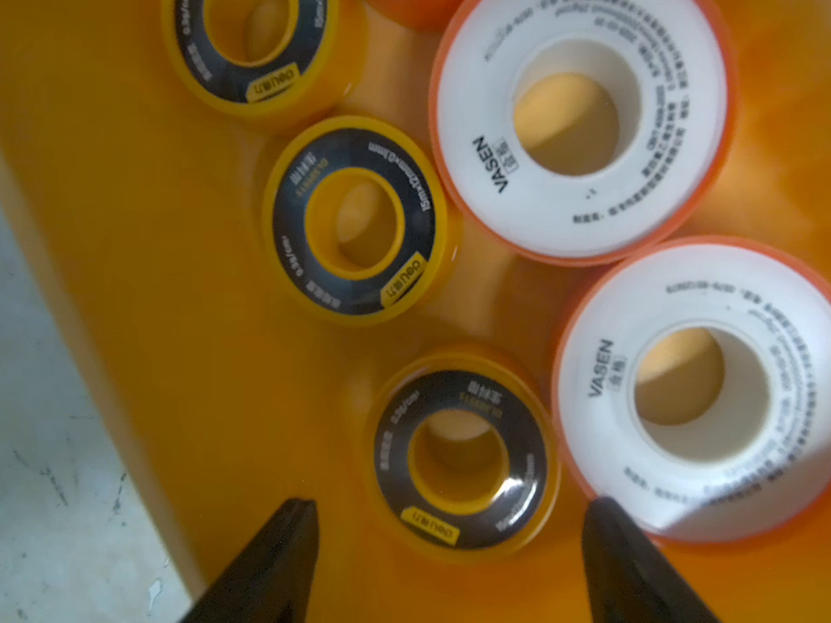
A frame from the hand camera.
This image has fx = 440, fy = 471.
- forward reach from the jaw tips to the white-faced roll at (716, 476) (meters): 0.010
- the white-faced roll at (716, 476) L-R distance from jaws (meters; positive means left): -0.061
